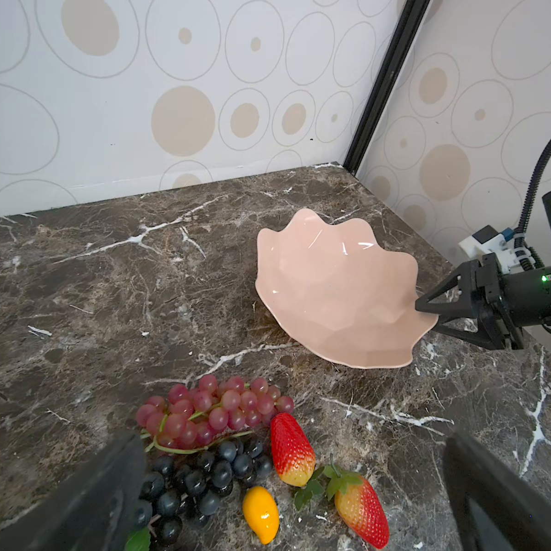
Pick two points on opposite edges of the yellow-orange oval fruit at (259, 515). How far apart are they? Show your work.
Physical size ≈ 2.7 cm
Edge pixels: (247, 522), (277, 507)
Size in the image = √((277 − 247)² + (522 − 507)²) = 34 px
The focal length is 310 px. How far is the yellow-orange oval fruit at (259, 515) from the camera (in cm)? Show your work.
Distance from the camera = focal length × physical size ÷ size in the image = 310 × 2.7 ÷ 34 = 24.6 cm
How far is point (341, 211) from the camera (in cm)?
62.2
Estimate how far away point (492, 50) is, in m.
0.52
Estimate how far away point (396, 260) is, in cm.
46.3
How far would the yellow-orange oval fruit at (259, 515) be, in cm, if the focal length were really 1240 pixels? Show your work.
Distance from the camera = focal length × physical size ÷ size in the image = 1240 × 2.7 ÷ 34 = 98.5 cm
